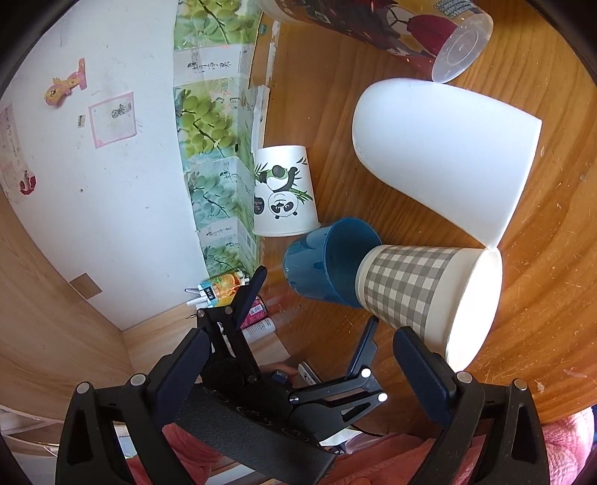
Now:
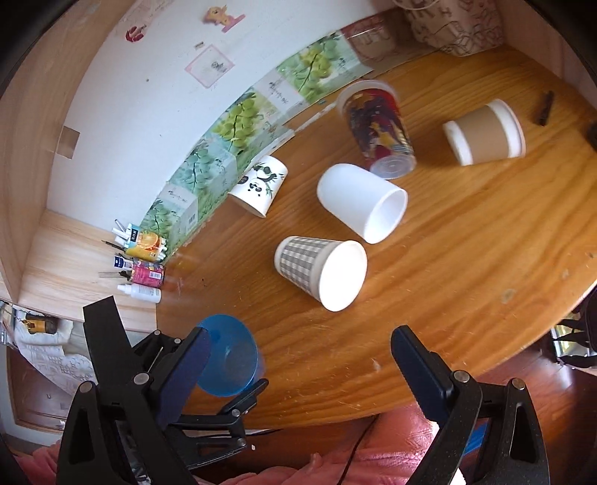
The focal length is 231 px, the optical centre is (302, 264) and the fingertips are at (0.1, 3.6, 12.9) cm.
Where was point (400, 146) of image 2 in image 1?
[452, 2]
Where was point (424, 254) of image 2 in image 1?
[592, 212]
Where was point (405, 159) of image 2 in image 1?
[475, 24]
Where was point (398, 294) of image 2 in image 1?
[565, 294]
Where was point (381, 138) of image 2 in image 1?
[401, 3]
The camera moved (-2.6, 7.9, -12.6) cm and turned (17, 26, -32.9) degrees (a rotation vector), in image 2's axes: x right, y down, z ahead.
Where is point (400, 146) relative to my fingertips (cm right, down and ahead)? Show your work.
Match in image 1: (452, 2)
Lens distortion: too large to triangulate
Depth by eye ≈ 20.3 cm
Right of the camera ≈ 10.2 cm
Down from the camera ≈ -12.3 cm
Offset = (right, down, depth) - fingertips = (10.2, -12.3, 20.3) - (0.1, 3.6, 12.9) = (10.1, -15.9, 7.4) cm
Would the fingertips close on that exact spot? no
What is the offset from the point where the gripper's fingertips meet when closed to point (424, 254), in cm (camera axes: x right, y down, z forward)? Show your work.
Match in image 1: (592, 212)
Lens distortion: too large to triangulate
Depth by eye ≈ 21.5 cm
Right of the camera ≈ 12.7 cm
Down from the camera ≈ -1.0 cm
Offset = (right, down, depth) - fingertips = (12.7, -1.0, 21.5) - (0.1, 3.6, 12.9) = (12.6, -4.6, 8.6) cm
Would the fingertips close on that exact spot? no
